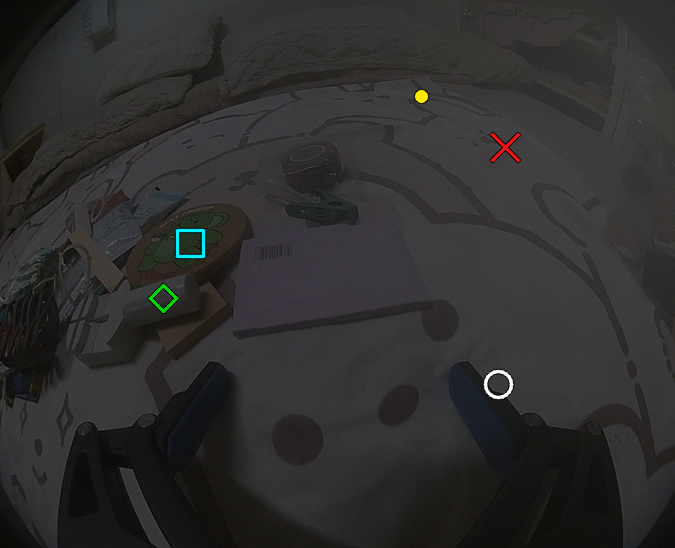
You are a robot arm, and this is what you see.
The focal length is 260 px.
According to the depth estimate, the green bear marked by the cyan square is 15.0 centimeters from the camera.
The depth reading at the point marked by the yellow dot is 37.7 centimeters.
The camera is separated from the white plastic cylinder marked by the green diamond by 10.7 centimeters.
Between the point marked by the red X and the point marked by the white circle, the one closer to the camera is the point marked by the white circle.
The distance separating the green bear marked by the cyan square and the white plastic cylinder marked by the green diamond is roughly 5.7 centimeters.
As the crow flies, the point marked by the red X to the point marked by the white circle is 29.2 centimeters.
